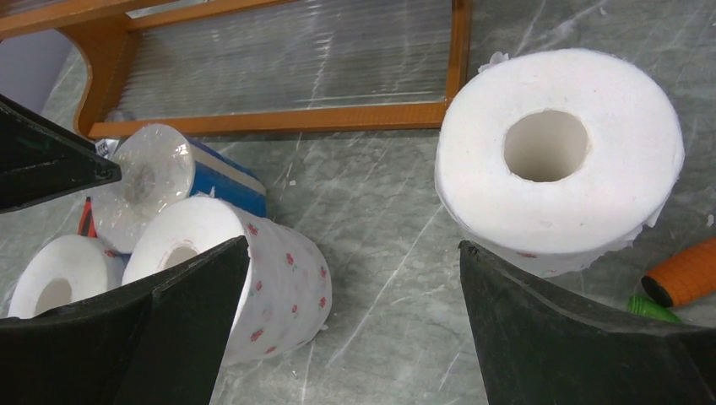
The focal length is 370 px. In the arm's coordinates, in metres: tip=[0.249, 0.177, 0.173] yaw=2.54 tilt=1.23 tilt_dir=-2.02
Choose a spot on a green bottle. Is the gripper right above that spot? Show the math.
Green bottle: at (645, 303)
Going straight down, the gripper lands at: (435, 286)
Gap right in the picture ≈ 0.136 m
Gap up in the picture ≈ -0.017 m
Picture right, in the arm's axes = (cos(yaw), sin(yaw)) = (cos(2.54), sin(2.54)) = (-0.824, 0.566)
Picture up, in the arm's axes = (-sin(yaw), cos(yaw)) = (-0.566, -0.824)
Move = gap right × picture right + gap up × picture up = 0.136 × (-0.824, 0.566) + (-0.017) × (-0.566, -0.824) = (-0.102, 0.091) m
New position = tip + move = (0.249, 0.177) + (-0.102, 0.091) = (0.147, 0.268) m
Distance to move = √((-0.102)² + 0.091²) = 0.137 m
Lined up (within 0.02 m)? 0.137 ≥ 0.02, so no
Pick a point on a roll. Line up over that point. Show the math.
Roll: at (560, 156)
Going straight down, the gripper lands at: (435, 286)
Gap right in the picture ≈ 0.091 m
Gap up in the picture ≈ 0.056 m
Picture right, in the arm's axes = (cos(yaw), sin(yaw)) = (cos(2.54), sin(2.54)) = (-0.824, 0.566)
Picture up, in the arm's axes = (-sin(yaw), cos(yaw)) = (-0.566, -0.824)
Move = gap right × picture right + gap up × picture up = 0.091 × (-0.824, 0.566) + 0.056 × (-0.566, -0.824) = (-0.107, 0.005) m
New position = tip + move = (0.249, 0.177) + (-0.107, 0.005) = (0.142, 0.182) m
Distance to move = √((-0.107)² + 0.005²) = 0.107 m
Lined up to begin with (within 0.02 m)? 0.107 ≥ 0.02, so no
